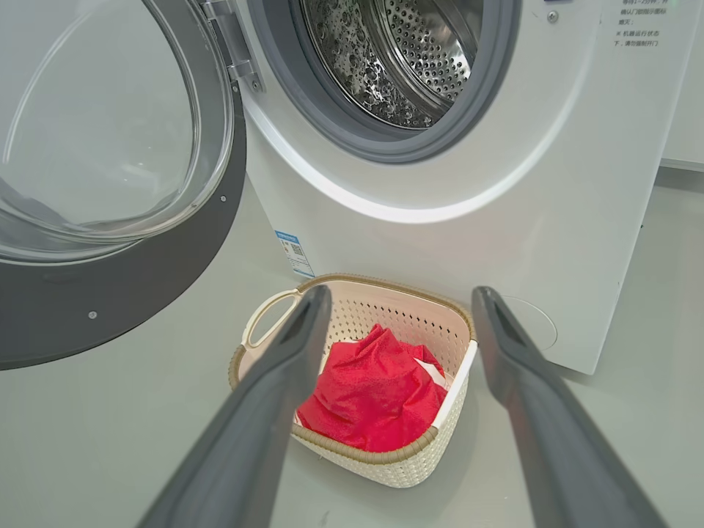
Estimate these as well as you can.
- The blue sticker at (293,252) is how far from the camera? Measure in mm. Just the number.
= 695
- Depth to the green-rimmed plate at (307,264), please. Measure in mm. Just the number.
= Not found.
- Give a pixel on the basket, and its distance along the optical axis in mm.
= (394,469), 345 mm
